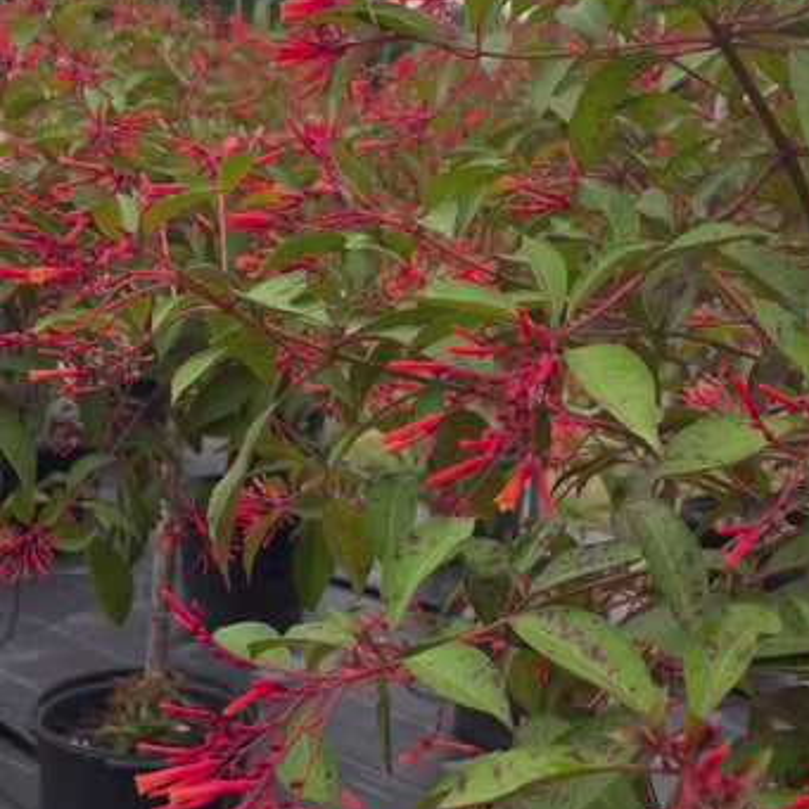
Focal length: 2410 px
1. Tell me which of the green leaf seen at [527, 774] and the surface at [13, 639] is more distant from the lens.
The surface at [13, 639]
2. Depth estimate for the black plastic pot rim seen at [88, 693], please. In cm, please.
Roughly 306 centimeters
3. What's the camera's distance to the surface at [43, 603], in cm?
Roughly 427 centimeters
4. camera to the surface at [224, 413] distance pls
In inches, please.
Roughly 95 inches
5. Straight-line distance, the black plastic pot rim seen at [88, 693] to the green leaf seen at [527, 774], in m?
Roughly 1.78 meters
